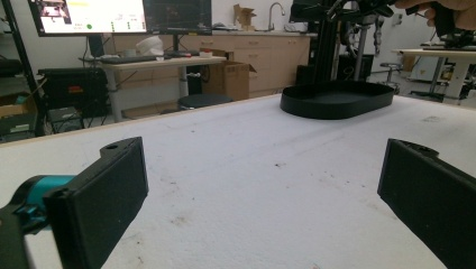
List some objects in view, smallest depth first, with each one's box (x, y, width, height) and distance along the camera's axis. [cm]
1. wooden desk: [0, 95, 476, 174], 24.2 cm
2. black oval tray: [281, 81, 113, 39], 56.4 cm
3. computer monitor: [28, 0, 119, 36], 129.6 cm
4. black round stool: [177, 94, 55, 16], 133.8 cm
5. wooden desk: [101, 56, 125, 66], 154.9 cm
6. wooden desk: [393, 49, 83, 55], 167.5 cm
7. computer monitor: [143, 0, 69, 50], 176.1 cm
8. cardboard box: [0, 92, 37, 26], 189.3 cm
9. cardboard box: [202, 49, 54, 52], 234.5 cm
10. black computer tower: [38, 67, 70, 51], 238.7 cm
11. cardboard box: [234, 4, 22, 27], 319.1 cm
12. black computer tower: [337, 55, 37, 26], 362.2 cm
13. cardboard box: [402, 55, 13, 17], 403.8 cm

